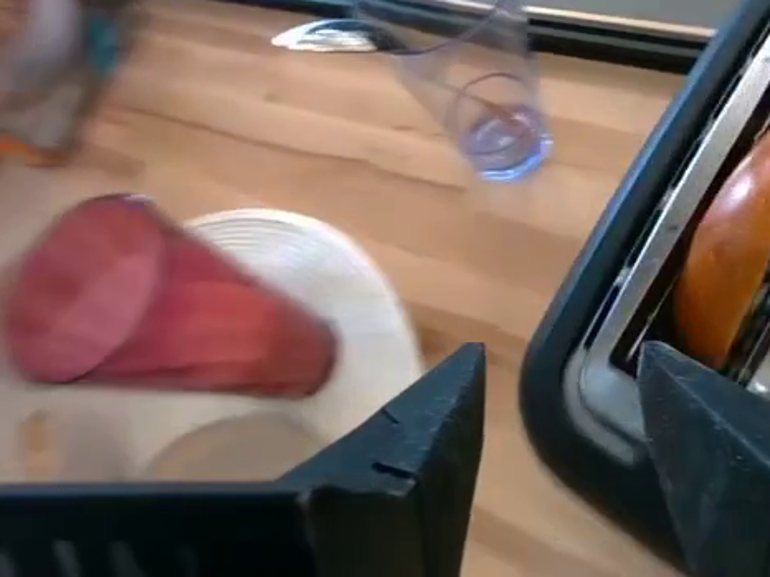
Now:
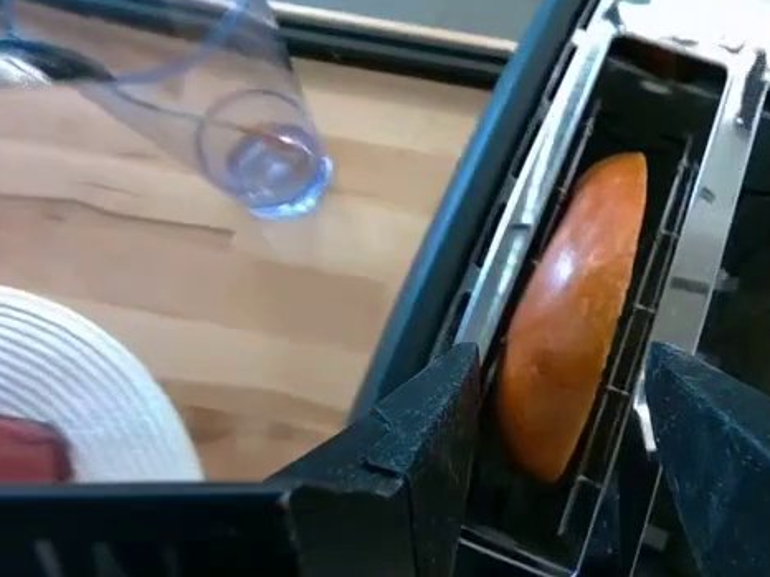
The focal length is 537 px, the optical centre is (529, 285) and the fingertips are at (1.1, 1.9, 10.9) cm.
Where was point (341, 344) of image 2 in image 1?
[535, 288]
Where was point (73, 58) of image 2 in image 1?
[390, 36]
